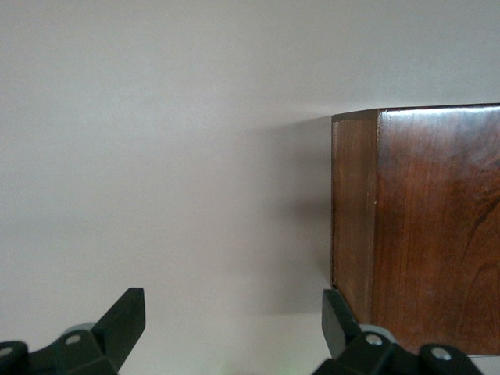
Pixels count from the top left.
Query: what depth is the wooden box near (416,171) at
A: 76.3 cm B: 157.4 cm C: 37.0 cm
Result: C
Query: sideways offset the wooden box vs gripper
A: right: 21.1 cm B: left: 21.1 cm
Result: A
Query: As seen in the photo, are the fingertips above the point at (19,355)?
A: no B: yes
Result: B
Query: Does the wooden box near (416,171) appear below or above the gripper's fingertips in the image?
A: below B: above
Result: B
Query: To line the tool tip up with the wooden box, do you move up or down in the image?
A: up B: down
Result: A
